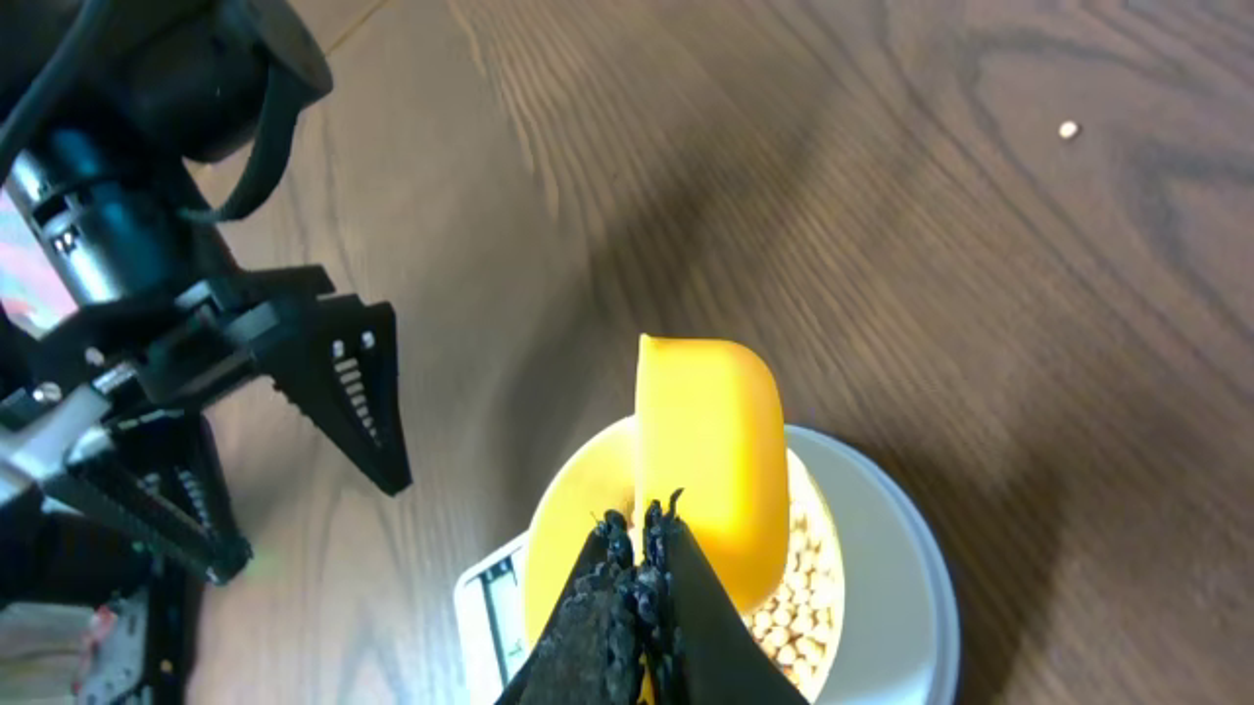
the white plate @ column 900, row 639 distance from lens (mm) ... 211
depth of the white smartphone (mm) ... 324
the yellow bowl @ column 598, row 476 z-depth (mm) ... 258
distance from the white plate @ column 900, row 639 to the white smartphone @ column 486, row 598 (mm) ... 200
